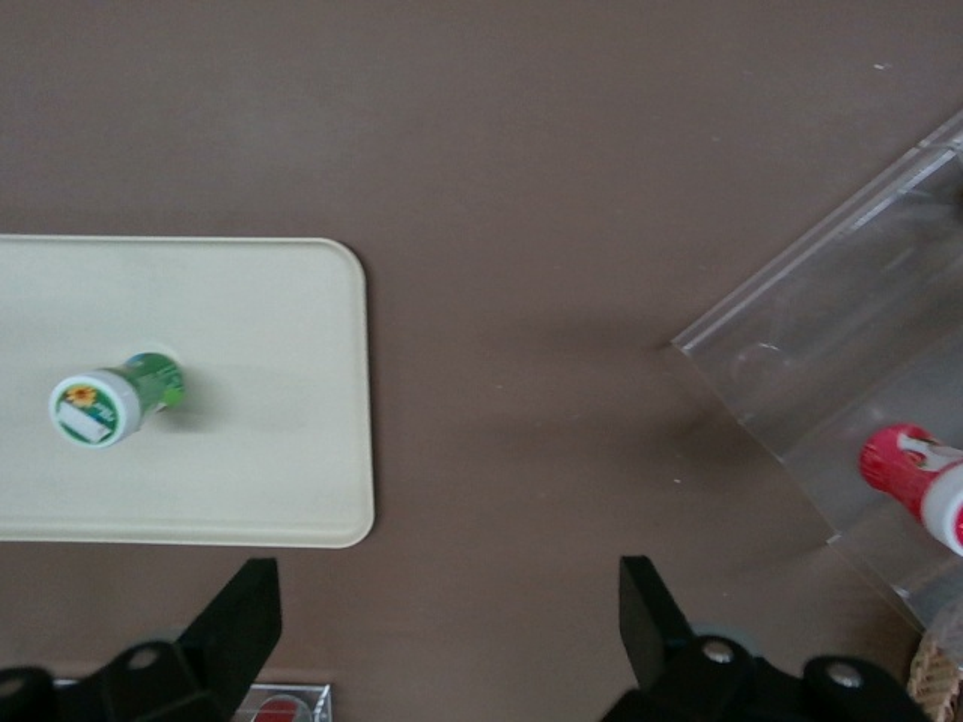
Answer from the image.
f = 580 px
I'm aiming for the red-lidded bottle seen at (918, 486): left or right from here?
right
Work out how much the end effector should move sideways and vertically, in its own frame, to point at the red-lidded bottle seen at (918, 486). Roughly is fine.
right by 10 inches / down by 2 inches
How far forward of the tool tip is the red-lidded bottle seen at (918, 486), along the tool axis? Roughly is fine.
about 7 inches
